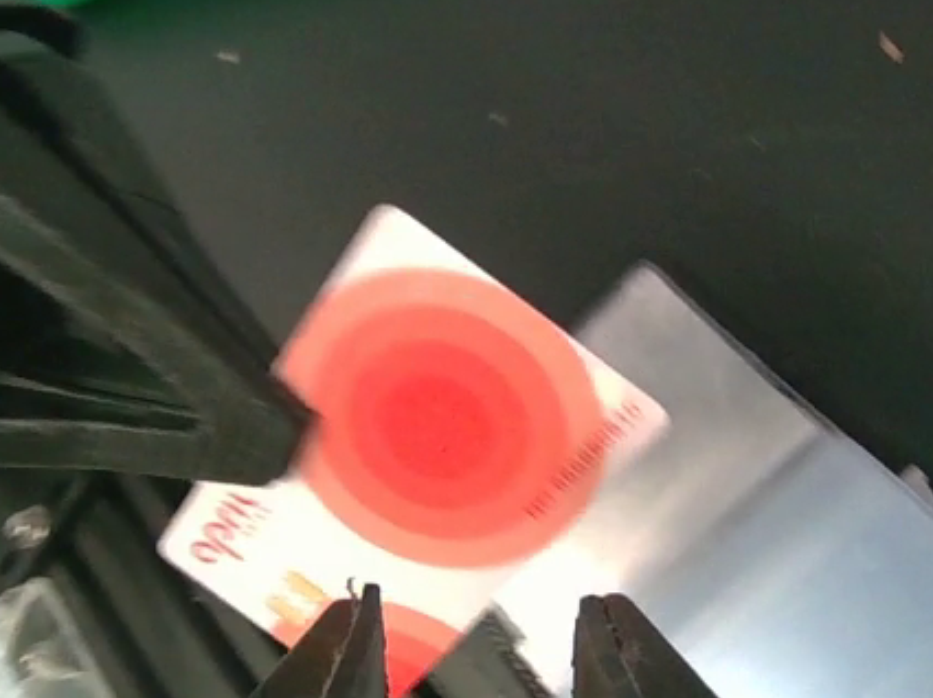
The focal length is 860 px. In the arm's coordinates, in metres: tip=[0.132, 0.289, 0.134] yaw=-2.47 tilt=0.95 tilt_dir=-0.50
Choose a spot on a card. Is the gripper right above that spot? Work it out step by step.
Card: pixel (466, 437)
Going straight down, the gripper lands at: (730, 668)
Gap right in the picture ≈ -0.016 m
Gap up in the picture ≈ 0.032 m
Picture right, in the arm's axes = (cos(yaw), sin(yaw)) = (cos(-2.47), sin(-2.47)) = (-0.783, -0.622)
Picture up, in the arm's axes = (-sin(yaw), cos(yaw)) = (0.622, -0.783)
Move = gap right * picture right + gap up * picture up = -0.016 * (-0.783, -0.622) + 0.032 * (0.622, -0.783) = (0.032, -0.015) m
Goal = tip + move = (0.132, 0.289) + (0.032, -0.015) = (0.164, 0.274) m
Length of the move = sqrt(0.032^2 + (-0.015)^2) = 0.035 m
Lined up (within 0.02 m)? 0.035 >= 0.02, so no
